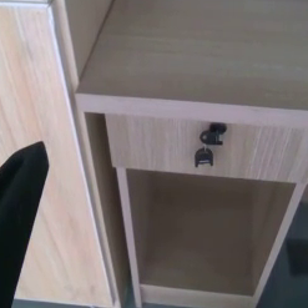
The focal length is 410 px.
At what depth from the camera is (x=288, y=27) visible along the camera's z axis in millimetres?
596

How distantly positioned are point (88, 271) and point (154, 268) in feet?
0.633

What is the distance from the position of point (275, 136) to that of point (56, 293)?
692 millimetres

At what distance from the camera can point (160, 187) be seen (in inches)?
44.55

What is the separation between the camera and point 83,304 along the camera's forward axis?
99.6 centimetres

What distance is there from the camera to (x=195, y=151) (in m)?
0.560

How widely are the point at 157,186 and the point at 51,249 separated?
403 mm

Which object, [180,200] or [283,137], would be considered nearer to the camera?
[283,137]

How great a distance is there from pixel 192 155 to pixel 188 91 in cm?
10.4

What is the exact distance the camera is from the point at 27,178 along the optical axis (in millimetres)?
115

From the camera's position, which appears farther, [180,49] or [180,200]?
[180,200]

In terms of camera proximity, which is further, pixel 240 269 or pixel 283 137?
pixel 240 269

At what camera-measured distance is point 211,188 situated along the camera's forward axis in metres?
1.132

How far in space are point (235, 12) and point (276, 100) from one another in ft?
0.673

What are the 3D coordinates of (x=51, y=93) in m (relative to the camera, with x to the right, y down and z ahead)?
(-0.126, -0.074, 0.506)

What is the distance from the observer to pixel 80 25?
502 mm

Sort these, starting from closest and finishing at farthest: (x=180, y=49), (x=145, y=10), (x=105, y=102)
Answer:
(x=105, y=102), (x=180, y=49), (x=145, y=10)

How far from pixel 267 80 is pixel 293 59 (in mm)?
62

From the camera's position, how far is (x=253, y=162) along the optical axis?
0.567 m

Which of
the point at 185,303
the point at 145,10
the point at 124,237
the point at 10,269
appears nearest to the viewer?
the point at 10,269

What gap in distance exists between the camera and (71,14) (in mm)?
462

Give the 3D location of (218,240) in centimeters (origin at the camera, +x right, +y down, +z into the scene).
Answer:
(16.7, 22.4, 103.2)

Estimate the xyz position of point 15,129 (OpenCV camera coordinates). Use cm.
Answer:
(-19.0, -3.3, 56.3)
